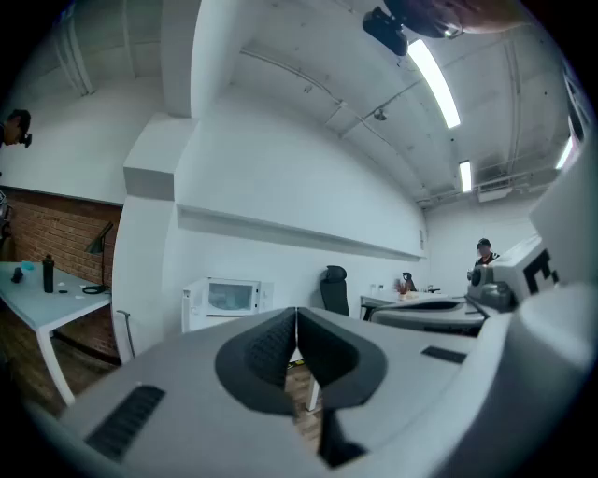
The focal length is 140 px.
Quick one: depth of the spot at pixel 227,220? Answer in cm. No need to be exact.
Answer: Maybe 110 cm.
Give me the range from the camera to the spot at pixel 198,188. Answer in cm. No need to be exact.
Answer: I'd say 86 cm.
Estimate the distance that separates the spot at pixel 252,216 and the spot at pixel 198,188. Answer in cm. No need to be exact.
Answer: Around 46 cm, point to point.
